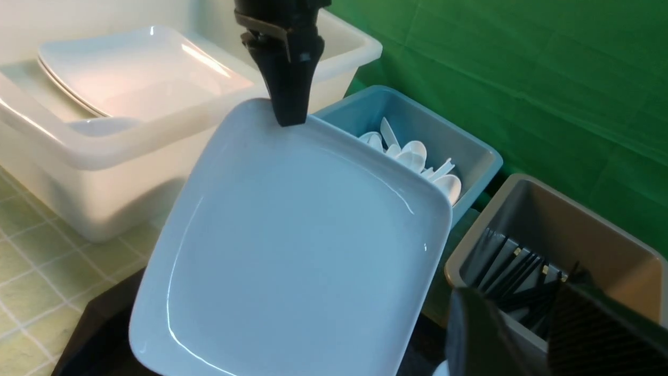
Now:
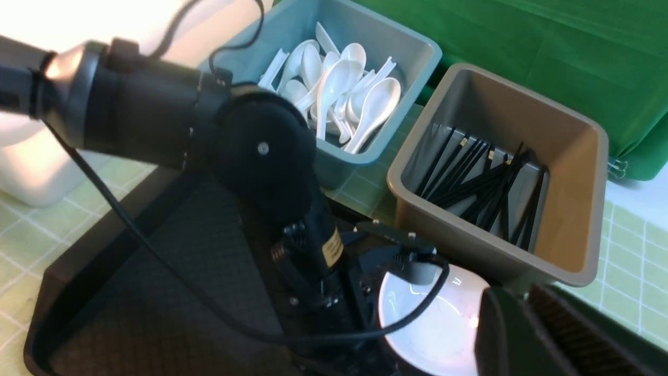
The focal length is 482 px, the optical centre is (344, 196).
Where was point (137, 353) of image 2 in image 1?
out of view
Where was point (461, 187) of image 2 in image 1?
[514, 297]
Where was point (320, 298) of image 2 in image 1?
moved
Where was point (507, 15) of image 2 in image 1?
[572, 135]
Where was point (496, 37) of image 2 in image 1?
[559, 154]
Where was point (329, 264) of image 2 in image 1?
moved
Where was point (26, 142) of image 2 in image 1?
[103, 172]
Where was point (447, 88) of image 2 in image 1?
[507, 194]
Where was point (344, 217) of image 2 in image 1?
hidden
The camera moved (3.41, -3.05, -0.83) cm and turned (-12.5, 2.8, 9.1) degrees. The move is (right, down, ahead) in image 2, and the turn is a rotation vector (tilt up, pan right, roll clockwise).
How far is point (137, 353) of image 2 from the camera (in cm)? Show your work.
Match in image 1: out of view, so can't triangulate
Estimated depth ≈ 43.3 cm
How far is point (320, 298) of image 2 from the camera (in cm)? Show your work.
Match in image 1: it moved, so can't triangulate
Estimated depth ≈ 30.7 cm
